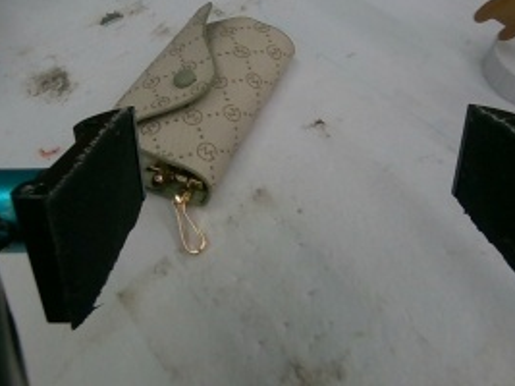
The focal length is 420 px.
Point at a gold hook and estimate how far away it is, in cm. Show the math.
Location: (182, 197)
Opposite edges: (177, 194), (198, 252)
Apparent size = √((198 - 177)² + (252 - 194)²) = 62 px
Physical size ≈ 2.6 cm
Distance from the camera = focal length · physical size / apparent size = 420 · 2.6 / 62 = 17.6 cm
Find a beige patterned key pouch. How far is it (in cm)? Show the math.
Location: (199, 93)
Opposite edges: (128, 92), (240, 144)
Apparent size = √((240 - 128)² + (144 - 92)²) = 123 px
Physical size ≈ 5.8 cm
Distance from the camera = focal length · physical size / apparent size = 420 · 5.8 / 123 = 19.8 cm
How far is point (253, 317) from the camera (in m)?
0.155
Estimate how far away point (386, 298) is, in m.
0.156
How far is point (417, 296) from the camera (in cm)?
15.6
